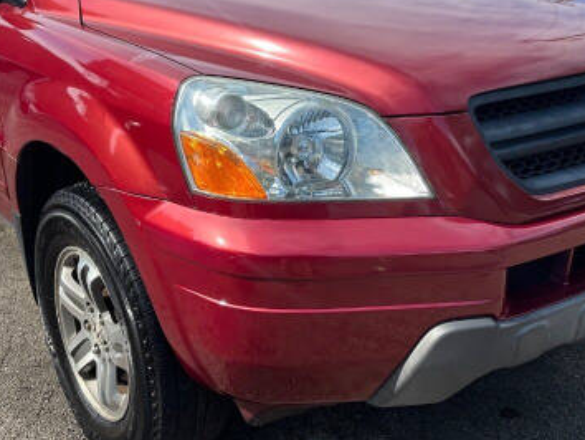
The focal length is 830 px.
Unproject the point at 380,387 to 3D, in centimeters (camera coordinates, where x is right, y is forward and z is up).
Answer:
(20, 188, -37)

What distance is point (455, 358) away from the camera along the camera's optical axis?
5.94 ft

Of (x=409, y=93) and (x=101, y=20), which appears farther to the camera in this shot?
(x=101, y=20)

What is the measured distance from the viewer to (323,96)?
179 cm

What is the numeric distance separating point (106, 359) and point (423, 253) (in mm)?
1017

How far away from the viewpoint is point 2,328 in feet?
10.7

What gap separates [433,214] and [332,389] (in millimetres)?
447

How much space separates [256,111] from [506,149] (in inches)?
22.6

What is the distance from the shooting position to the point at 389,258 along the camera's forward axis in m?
1.73

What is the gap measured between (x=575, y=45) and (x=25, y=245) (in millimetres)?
1784

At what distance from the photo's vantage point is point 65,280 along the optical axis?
2.43m

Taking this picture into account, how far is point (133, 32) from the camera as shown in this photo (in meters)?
2.13

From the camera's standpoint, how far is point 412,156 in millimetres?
1778

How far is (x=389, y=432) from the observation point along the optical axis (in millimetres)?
2513

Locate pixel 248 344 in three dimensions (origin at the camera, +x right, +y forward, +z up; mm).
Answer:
(-91, 1780, -260)

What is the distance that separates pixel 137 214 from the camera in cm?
191

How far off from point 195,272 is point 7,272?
2283 millimetres

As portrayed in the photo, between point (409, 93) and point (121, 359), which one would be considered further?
point (121, 359)

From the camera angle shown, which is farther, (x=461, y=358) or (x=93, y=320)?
(x=93, y=320)

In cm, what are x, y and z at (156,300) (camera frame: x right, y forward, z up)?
(-31, 193, -18)

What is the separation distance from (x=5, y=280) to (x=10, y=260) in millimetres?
242
